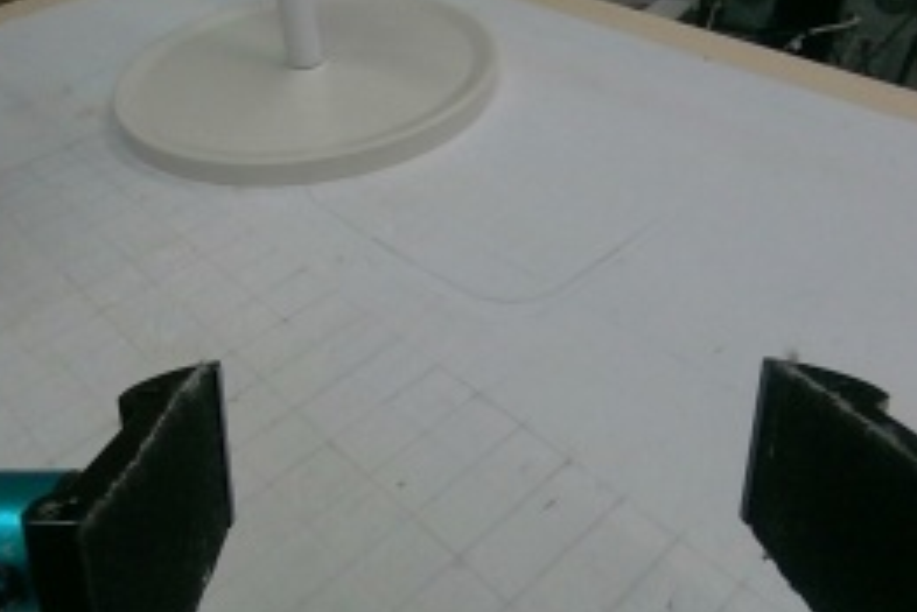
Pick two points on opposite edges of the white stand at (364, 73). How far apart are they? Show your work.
Real size: about 20.4 cm
Opposite edges: (127, 73), (495, 73)
Apparent size = 495 - 127 = 368 px
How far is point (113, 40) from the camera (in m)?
0.487
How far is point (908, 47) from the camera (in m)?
1.397
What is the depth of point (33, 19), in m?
0.524
